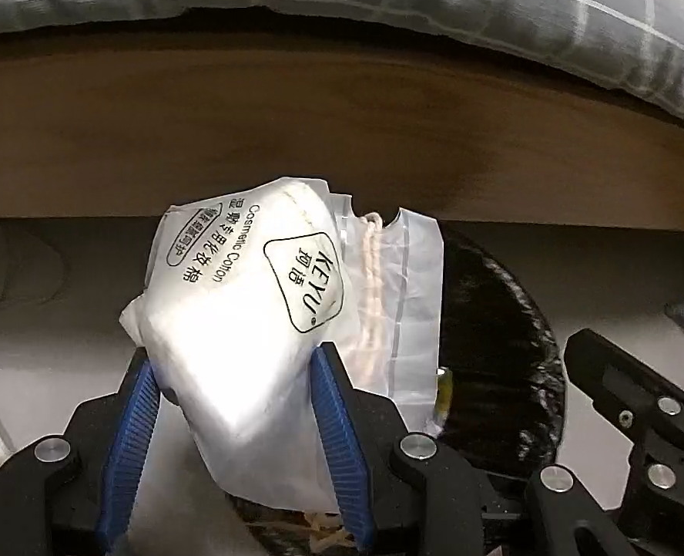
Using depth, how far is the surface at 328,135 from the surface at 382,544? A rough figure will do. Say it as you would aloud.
nine inches

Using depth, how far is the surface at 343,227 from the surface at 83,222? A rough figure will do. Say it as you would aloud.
twenty-one inches

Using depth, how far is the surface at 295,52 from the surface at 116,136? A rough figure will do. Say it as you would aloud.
four inches

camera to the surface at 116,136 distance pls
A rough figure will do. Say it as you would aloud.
nine inches

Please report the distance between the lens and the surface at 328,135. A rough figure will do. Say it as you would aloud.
ten inches

